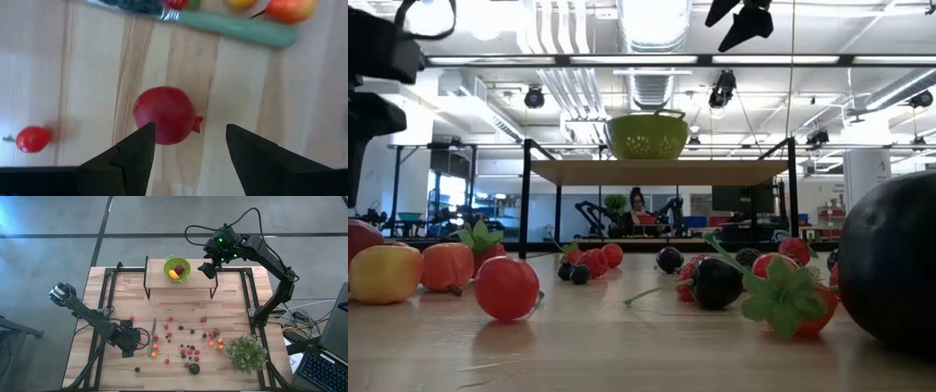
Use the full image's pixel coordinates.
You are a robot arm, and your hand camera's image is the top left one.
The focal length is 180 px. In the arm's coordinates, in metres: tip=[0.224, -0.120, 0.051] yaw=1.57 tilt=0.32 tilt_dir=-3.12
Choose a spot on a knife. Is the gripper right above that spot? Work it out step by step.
Knife: pixel (238, 28)
Where the gripper would land: (189, 125)
Error right in the image ≈ 0.042 m
Error up in the image ≈ 0.076 m
Image right, in the arm's axes = (cos(yaw), sin(yaw)) = (cos(1.57), sin(1.57)) = (0.001, 1.000)
Image up, in the arm's axes = (-sin(yaw), cos(yaw)) = (-1.000, 0.001)
Move = error right × image right + error up × image up = 0.042 × (0.001, 1.000) + 0.076 × (-1.000, 0.001) = (-0.076, 0.042) m
New position = tip + move = (0.224, -0.120) + (-0.076, 0.042) = (0.148, -0.078) m
Length of the move = √((-0.076)² + 0.042²) = 0.087 m
Lined up (within 0.02 m)? 0.087 ≥ 0.02, so no
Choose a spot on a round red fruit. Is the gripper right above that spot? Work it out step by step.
Round red fruit: pixel (165, 115)
Where the gripper would land: (189, 125)
Error right in the image ≈ -0.017 m
Error up in the image ≈ 0.007 m
Image right, in the arm's axes = (cos(yaw), sin(yaw)) = (cos(1.57), sin(1.57)) = (0.001, 1.000)
Image up, in the arm's axes = (-sin(yaw), cos(yaw)) = (-1.000, 0.001)
Move = error right × image right + error up × image up = -0.017 × (0.001, 1.000) + 0.007 × (-1.000, 0.001) = (-0.007, -0.017) m
New position = tip + move = (0.224, -0.120) + (-0.007, -0.017) = (0.217, -0.137) m
Length of the move = √((-0.007)² + (-0.017)²) = 0.018 m
Lined up (within 0.02 m)? 0.018 < 0.02, so yes
